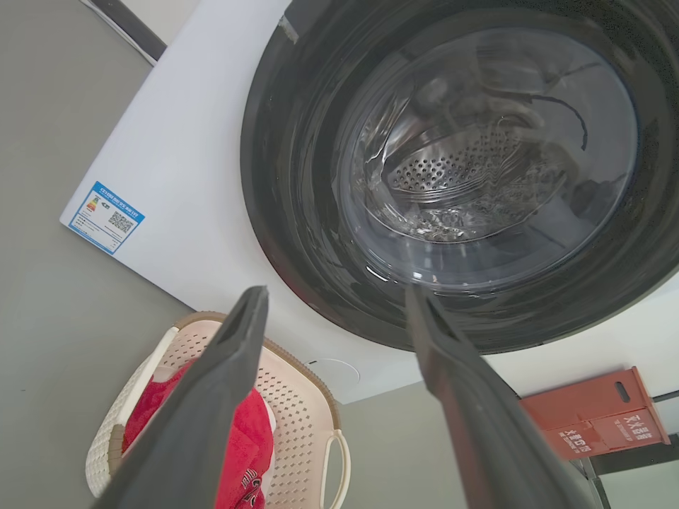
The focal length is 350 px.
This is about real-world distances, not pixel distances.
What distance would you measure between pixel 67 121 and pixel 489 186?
66.2 cm

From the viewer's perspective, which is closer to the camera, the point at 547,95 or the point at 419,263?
the point at 547,95

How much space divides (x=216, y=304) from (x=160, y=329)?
0.084 m

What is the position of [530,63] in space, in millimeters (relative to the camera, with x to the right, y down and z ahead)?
(174, -173, 303)

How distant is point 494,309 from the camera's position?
46.2 centimetres

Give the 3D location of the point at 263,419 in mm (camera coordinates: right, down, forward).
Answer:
(-105, 229, 485)

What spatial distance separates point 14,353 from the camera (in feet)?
1.228

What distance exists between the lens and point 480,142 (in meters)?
0.376

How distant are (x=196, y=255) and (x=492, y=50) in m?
0.417

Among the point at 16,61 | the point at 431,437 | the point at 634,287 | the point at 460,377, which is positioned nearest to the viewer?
the point at 460,377

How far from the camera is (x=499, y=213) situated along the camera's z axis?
1.400ft

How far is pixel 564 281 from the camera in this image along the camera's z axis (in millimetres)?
426

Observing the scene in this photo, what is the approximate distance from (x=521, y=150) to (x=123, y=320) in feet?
1.799

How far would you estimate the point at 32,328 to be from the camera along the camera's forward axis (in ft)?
1.304

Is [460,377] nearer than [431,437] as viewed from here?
Yes

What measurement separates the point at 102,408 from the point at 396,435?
0.658 metres

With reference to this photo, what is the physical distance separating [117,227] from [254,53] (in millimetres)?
303

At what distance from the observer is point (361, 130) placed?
355 mm

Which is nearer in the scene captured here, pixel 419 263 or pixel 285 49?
pixel 285 49

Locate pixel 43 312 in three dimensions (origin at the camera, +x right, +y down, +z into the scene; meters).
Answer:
(-0.359, 0.071, 0.412)

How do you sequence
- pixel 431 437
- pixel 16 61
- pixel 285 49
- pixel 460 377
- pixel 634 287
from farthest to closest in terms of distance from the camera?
pixel 431 437 → pixel 16 61 → pixel 634 287 → pixel 285 49 → pixel 460 377

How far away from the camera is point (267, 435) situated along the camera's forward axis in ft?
1.555

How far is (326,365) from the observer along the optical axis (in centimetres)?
63.8
